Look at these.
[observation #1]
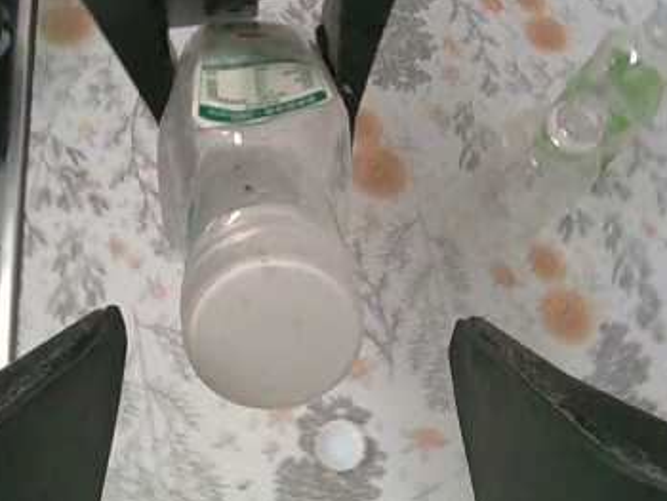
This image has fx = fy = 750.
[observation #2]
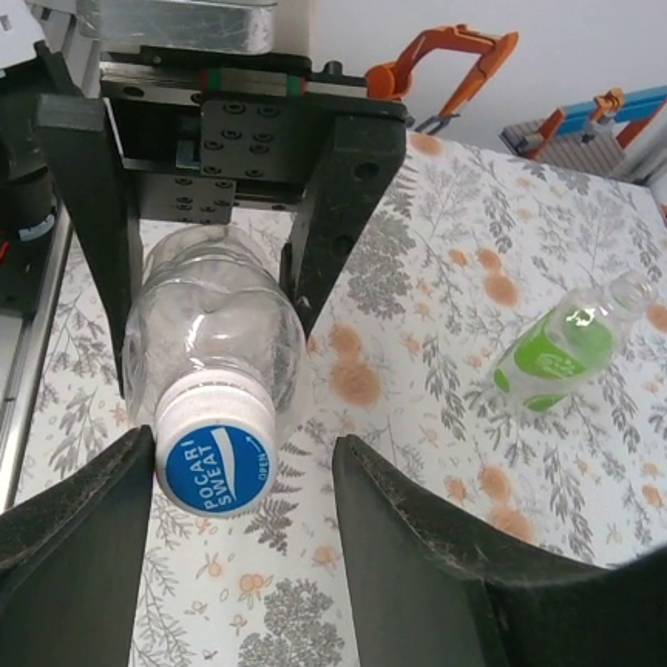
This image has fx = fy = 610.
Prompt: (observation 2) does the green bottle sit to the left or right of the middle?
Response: right

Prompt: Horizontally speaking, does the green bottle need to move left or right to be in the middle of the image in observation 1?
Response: left

